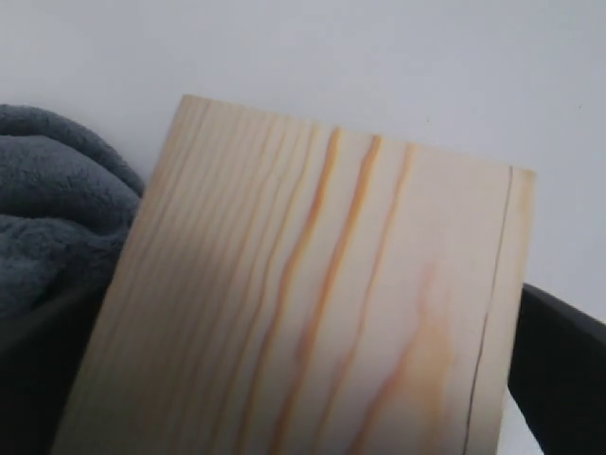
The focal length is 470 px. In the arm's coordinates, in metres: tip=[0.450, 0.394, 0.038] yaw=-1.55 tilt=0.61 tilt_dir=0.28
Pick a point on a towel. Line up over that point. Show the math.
Towel: at (70, 194)
Going straight down, the gripper lands at: (307, 340)
Error right in the image: about -0.084 m
Error up in the image: about 0.046 m
Image right, in the arm's axes = (cos(yaw), sin(yaw)) = (cos(-1.55), sin(-1.55)) = (0.021, -1.000)
Image up, in the arm's axes = (-sin(yaw), cos(yaw)) = (1.000, 0.021)
Move = error right * image right + error up * image up = -0.084 * (0.021, -1.000) + 0.046 * (1.000, 0.021) = (0.044, 0.085) m
Goal = tip + move = (0.450, 0.394) + (0.044, 0.085) = (0.494, 0.479) m
Distance to move = sqrt(0.044^2 + 0.085^2) = 0.096 m
Lined up before moving (within 0.02 m)? 0.096 >= 0.02, so no
